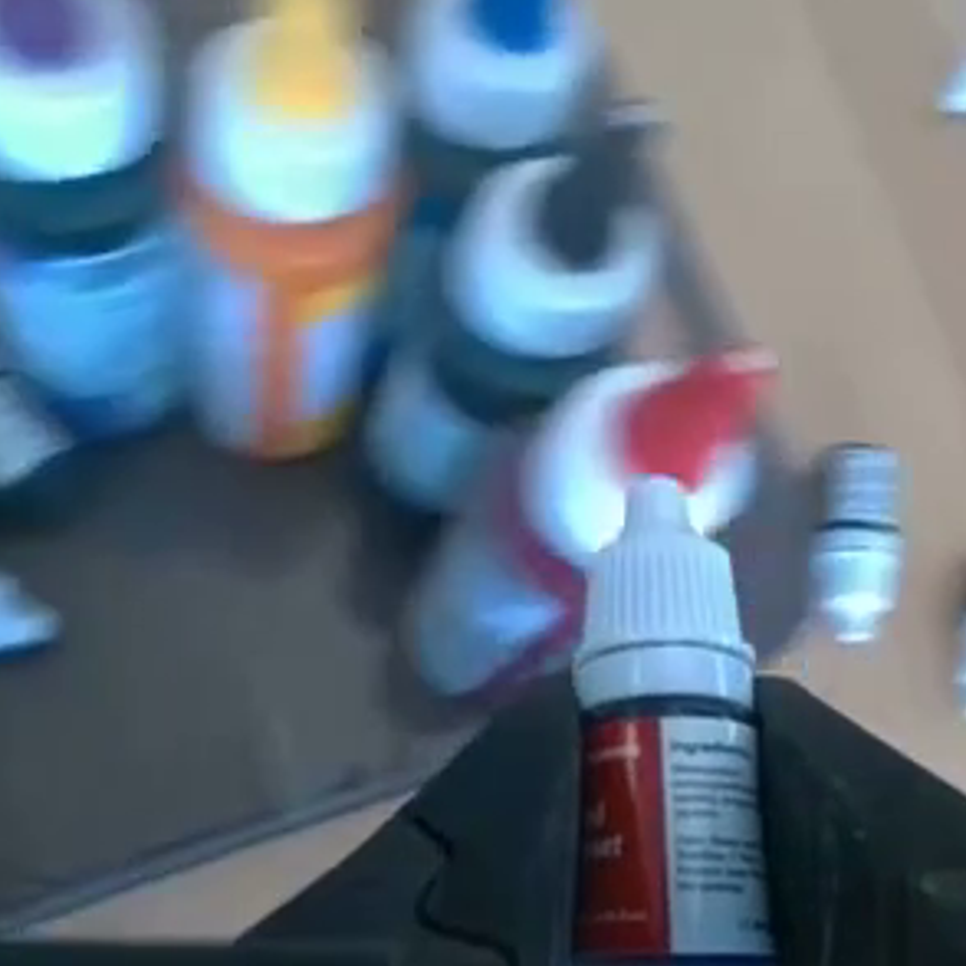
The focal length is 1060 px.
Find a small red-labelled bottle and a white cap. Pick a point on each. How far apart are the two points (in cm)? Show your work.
Small red-labelled bottle: pixel (665, 809), depth ≈ 8.9 cm
White cap: pixel (665, 599), depth ≈ 10.0 cm
Gap in the image plane ≈ 1.7 cm
Depth gap = 10.0 − 8.9 = 1.1 cm
Straight-line distance = √(gap in the image plane² + depth gap²) = √(1.7² + 1.1²) = 2.0 cm
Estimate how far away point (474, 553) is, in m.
0.18
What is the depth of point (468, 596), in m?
0.18
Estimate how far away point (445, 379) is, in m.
0.17
